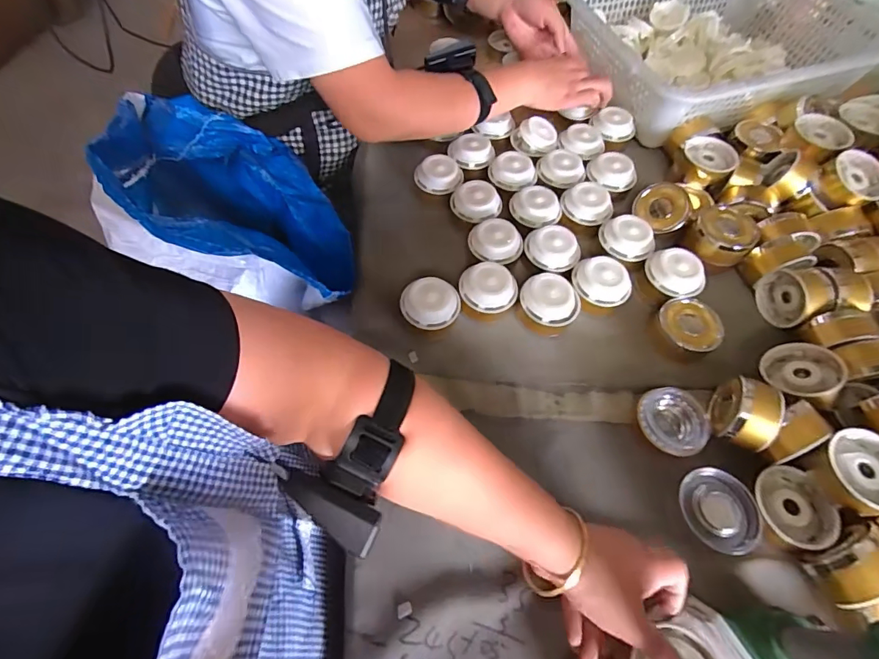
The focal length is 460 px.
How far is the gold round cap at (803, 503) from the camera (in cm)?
42.7
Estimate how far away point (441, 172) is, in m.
0.617
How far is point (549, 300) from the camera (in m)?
0.504
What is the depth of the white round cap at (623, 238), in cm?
57.3
